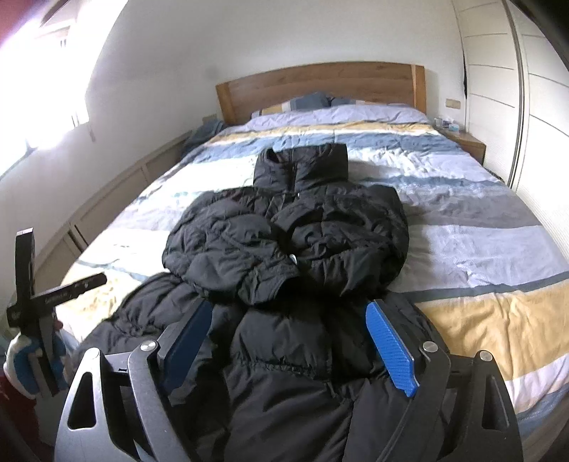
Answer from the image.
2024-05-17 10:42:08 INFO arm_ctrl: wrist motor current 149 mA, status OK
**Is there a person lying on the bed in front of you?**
No, nobody is.

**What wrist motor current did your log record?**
149 mA

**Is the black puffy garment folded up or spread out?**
It is spread out, hanging over the end of the bed.

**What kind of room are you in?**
You are in a bedroom.

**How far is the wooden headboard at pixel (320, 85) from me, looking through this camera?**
138.0 centimetres

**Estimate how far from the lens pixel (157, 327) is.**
27.6 centimetres

